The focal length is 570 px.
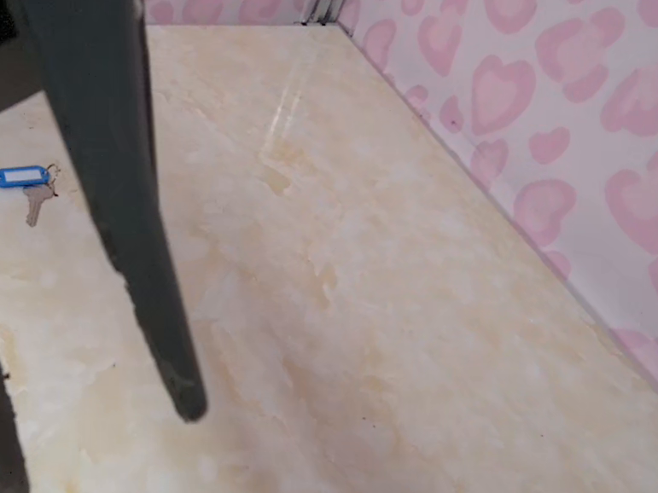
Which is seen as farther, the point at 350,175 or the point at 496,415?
the point at 350,175

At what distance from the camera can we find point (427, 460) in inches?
16.36

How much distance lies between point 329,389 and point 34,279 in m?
0.225

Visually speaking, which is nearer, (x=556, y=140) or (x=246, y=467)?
(x=246, y=467)

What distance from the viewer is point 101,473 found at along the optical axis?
305 millimetres

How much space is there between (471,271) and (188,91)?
1.044ft

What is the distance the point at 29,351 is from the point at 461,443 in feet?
0.996

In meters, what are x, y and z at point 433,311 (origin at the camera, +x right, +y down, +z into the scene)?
(0.078, 0.053, 0.522)

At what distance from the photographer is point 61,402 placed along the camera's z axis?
0.324 m

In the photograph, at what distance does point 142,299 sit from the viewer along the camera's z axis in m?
0.072

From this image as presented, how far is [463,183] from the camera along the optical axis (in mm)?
674

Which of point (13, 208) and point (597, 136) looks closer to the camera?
point (13, 208)

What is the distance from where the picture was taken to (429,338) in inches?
19.57

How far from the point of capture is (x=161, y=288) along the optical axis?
0.073 m

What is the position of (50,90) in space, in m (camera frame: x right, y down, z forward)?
(-0.033, -0.018, 0.065)

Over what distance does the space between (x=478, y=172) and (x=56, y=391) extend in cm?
52.5

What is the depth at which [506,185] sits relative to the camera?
69.7 cm

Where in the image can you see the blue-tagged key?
(26, 180)
